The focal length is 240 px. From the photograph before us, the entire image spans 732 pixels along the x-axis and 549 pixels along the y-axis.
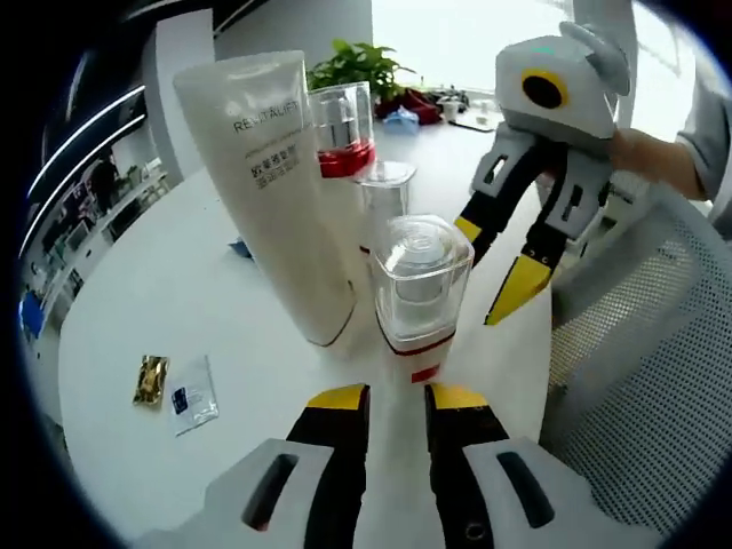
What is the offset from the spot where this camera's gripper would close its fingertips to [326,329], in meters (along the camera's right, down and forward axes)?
(-0.035, -0.022, 0.013)

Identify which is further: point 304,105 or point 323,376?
point 323,376

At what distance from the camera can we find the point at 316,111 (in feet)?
0.30

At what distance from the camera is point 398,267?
0.08 metres

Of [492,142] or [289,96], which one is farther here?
[492,142]

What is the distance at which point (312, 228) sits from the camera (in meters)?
0.10

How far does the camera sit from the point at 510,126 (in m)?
0.13

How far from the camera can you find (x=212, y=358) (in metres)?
0.17

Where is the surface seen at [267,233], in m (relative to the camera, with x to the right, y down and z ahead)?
(-0.046, -0.018, 0.082)

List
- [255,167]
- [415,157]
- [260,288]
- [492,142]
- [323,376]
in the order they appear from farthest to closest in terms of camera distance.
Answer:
1. [492,142]
2. [415,157]
3. [260,288]
4. [323,376]
5. [255,167]

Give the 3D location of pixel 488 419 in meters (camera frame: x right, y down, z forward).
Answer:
(0.035, 0.049, 0.071)

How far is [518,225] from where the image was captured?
27.9 cm

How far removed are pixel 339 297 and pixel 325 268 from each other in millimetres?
25

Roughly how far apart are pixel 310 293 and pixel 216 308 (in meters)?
0.17

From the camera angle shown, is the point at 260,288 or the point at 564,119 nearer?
the point at 564,119

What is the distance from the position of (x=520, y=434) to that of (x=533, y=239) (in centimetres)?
12.7

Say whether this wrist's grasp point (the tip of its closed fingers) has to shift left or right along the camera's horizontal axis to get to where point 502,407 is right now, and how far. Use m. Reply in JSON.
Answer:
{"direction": "right", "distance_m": 0.080}

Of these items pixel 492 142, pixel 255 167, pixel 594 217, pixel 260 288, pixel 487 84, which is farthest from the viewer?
pixel 487 84

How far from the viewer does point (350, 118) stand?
0.336ft

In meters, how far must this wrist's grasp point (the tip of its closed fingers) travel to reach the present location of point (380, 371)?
0.04

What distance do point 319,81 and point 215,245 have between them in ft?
2.45

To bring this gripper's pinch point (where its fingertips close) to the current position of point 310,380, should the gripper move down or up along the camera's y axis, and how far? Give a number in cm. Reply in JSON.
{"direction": "down", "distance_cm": 2.2}

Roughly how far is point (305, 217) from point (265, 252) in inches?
0.86

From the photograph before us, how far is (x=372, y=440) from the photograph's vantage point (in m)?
0.13

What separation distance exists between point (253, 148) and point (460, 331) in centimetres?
17.9

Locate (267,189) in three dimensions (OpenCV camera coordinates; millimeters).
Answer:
(-43, -33, 73)

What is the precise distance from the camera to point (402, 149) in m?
0.50
